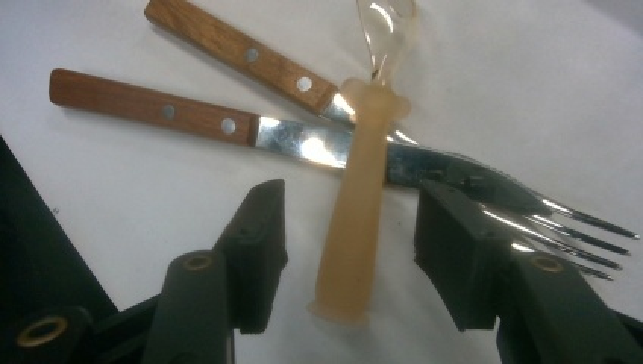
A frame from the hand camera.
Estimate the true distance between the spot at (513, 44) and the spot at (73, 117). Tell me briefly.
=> Measured point to point, the spot at (513, 44) and the spot at (73, 117) are 0.193 meters apart.
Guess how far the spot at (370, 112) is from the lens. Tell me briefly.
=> In camera coordinates, the spot at (370, 112) has a depth of 0.115 meters.
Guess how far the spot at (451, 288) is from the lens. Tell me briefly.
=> From the viewpoint of this photo, the spot at (451, 288) is 0.077 meters away.
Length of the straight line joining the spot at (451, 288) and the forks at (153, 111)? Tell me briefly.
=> Taking depth into account, the spot at (451, 288) and the forks at (153, 111) are 0.125 meters apart.
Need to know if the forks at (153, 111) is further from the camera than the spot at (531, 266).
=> yes
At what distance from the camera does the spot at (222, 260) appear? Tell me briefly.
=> In this image, the depth of the spot at (222, 260) is roughly 0.067 meters.
